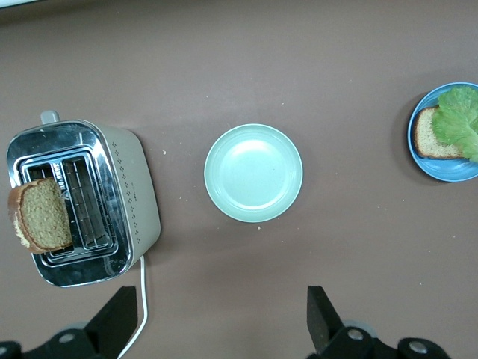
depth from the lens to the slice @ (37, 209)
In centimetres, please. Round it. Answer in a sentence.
In this image, the depth of the slice @ (37, 209) is roughly 40 cm.
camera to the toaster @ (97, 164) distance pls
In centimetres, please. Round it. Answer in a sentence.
The toaster @ (97, 164) appears at a camera distance of 42 cm.
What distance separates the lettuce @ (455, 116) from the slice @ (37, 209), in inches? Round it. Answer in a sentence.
The distance from the lettuce @ (455, 116) to the slice @ (37, 209) is 29 in.
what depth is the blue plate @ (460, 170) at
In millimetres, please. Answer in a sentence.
The blue plate @ (460, 170) sits 597 mm from the camera.
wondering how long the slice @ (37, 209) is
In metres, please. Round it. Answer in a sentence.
Measured along its longest side, the slice @ (37, 209) is about 0.10 m.
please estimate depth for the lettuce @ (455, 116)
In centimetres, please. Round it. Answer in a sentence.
Looking through the camera, the lettuce @ (455, 116) is about 56 cm away.
